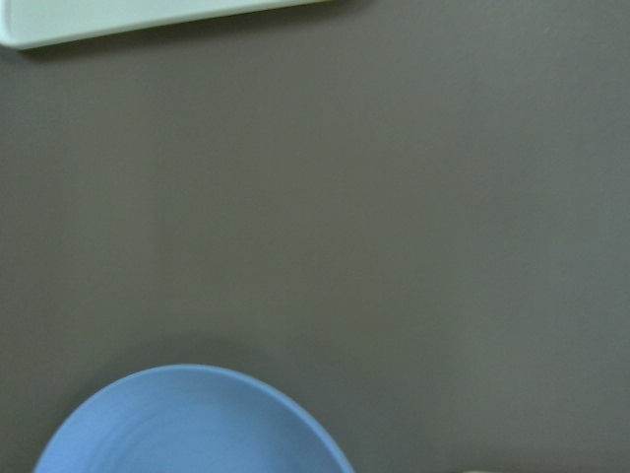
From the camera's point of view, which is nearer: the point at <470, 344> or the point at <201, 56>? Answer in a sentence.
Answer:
Of the point at <470, 344> and the point at <201, 56>, nearest the camera position is the point at <470, 344>.
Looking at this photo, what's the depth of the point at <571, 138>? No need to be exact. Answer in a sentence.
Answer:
The distance from the camera to the point at <571, 138> comes out to 0.26m.
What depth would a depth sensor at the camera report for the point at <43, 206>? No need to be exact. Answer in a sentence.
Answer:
The point at <43, 206> has a depth from the camera of 0.32m.
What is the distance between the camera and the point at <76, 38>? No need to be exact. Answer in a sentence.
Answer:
The distance between the lens and the point at <76, 38> is 0.33m.
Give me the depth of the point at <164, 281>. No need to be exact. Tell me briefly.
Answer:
The camera is separated from the point at <164, 281> by 0.30m.
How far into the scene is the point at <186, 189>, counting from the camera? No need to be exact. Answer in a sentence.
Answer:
Relative to the camera, the point at <186, 189> sits at a depth of 0.30m.
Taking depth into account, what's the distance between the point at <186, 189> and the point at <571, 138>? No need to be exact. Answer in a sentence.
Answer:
The vector from the point at <186, 189> to the point at <571, 138> has a length of 0.24m.
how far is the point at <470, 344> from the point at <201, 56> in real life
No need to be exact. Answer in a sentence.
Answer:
The vector from the point at <201, 56> to the point at <470, 344> has a length of 0.25m.
